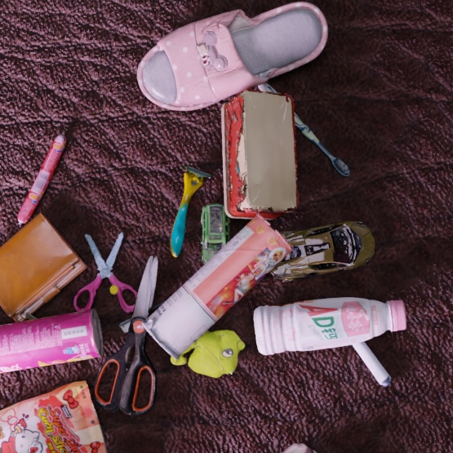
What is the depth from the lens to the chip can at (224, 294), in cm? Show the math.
Edge pixels: (157, 343), (277, 231)
Actual size parallel to the image plane ≈ 22.0 cm
Size in pixels = √((277 − 157)² + (343 − 231)²) = 164 px
Focal length ≈ 750 px
Depth = focal length × actual size ÷ size in pixels = 750 × 22.0 ÷ 164 = 100.6 cm
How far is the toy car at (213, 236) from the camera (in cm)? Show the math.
Edge pixels: (206, 204), (206, 262)
Actual size parallel to the image plane ≈ 8.1 cm
Size in pixels = 262 − 204 = 58 px
Depth = focal length × actual size ÷ size in pixels = 750 × 8.1 ÷ 58 = 104.7 cm
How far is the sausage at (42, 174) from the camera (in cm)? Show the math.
Edge pixels: (64, 134), (20, 224)
Actual size parallel to the image plane ≈ 14.5 cm
Size in pixels = √((64 − 20)² + (224 − 134)²) = 100 px
Depth = focal length × actual size ÷ size in pixels = 750 × 14.5 ÷ 100 = 108.8 cm
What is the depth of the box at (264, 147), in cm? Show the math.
Edge pixels: (261, 91), (264, 217)
Actual size parallel to the image plane ≈ 17.3 cm
Size in pixels = √((264 − 261)² + (217 − 91)²) = 126 px
Depth = focal length × actual size ÷ size in pixels = 750 × 17.3 ÷ 126 = 103.0 cm
